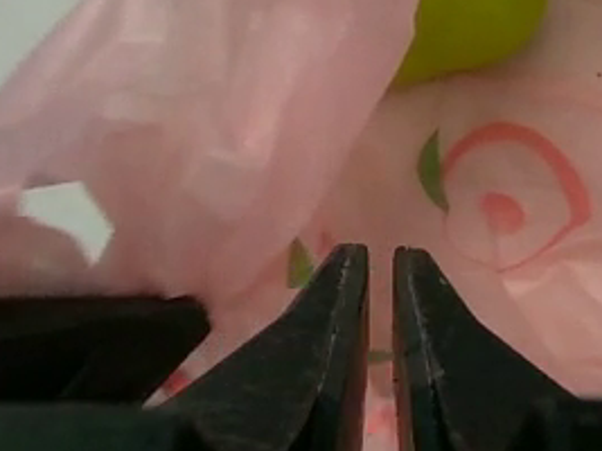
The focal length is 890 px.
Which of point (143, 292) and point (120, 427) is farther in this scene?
point (143, 292)

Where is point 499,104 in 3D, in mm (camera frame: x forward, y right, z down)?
(343, 78, -47)

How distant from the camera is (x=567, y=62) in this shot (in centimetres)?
32.9

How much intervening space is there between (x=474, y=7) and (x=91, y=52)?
0.518ft

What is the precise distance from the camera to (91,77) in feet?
0.76

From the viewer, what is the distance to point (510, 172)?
1.094ft

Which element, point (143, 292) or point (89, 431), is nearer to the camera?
point (89, 431)

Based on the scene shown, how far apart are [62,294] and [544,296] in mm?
166

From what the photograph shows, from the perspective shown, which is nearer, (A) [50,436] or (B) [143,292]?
(A) [50,436]

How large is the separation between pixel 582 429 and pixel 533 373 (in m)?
0.06

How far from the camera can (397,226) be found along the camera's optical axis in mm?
350

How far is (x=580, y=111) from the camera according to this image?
0.32 metres

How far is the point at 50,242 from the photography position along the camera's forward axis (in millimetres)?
231

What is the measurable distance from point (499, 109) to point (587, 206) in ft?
0.18

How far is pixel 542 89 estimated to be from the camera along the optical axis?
13.10 inches

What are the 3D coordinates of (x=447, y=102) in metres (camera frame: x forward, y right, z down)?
(0.355, 0.060, -0.050)

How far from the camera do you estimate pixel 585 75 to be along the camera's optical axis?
32.4 cm

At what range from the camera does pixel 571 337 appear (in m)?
0.30

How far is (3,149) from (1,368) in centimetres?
5.2

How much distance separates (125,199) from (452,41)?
15.5 centimetres

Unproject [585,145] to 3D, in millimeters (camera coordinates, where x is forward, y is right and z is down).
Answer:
(321, 105, -30)
